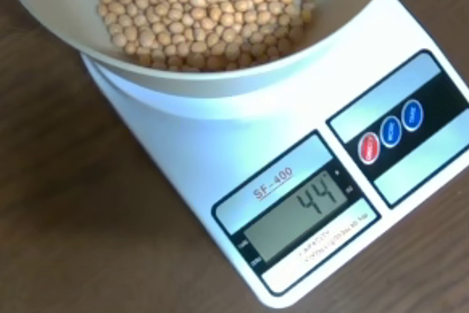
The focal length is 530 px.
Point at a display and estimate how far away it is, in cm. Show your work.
Location: (316, 199)
Endpoints: (254, 246), (337, 184)
Size in the image = √((337 − 254)² + (246 − 184)²) = 104 px
Real size ≈ 5.1 cm
Depth = focal length × real size / size in the image = 530 × 5.1 / 104 = 26.0 cm
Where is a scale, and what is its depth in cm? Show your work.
Location: (316, 155)
Endpoints: (178, 190), (409, 14)
Size in the image = √((409 − 178)² + (190 − 14)²) = 290 px
Real size ≈ 15.1 cm
Depth = focal length × real size / size in the image = 530 × 15.1 / 290 = 27.6 cm
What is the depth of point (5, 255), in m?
0.27
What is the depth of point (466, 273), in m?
0.27
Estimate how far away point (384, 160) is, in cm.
26.4
